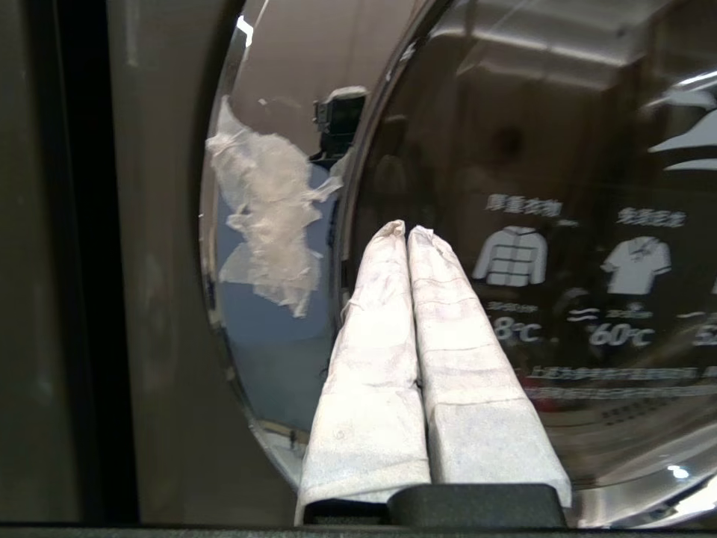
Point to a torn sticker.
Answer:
[272, 217]

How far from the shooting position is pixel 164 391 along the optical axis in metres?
0.33

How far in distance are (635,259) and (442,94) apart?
0.408ft

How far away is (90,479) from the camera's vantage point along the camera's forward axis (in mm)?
361

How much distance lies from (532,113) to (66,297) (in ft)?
0.97

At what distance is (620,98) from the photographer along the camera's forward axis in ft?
0.66

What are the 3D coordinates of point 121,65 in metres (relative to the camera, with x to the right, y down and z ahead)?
(-0.127, -0.109, 0.263)

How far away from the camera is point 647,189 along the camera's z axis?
0.22 meters

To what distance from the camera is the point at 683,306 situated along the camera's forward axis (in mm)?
247

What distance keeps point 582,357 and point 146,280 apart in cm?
26.1

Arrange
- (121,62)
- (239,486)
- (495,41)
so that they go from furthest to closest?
(239,486)
(121,62)
(495,41)

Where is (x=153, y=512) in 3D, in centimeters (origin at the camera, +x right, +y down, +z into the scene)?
(-15.1, 18.0, 35.7)

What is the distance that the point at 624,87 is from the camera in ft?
0.66

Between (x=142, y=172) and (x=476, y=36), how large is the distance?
7.80 inches

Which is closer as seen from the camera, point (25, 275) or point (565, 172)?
point (565, 172)

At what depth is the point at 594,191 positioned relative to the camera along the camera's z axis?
22.0 centimetres

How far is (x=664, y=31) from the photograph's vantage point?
200 mm

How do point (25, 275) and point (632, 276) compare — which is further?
point (25, 275)
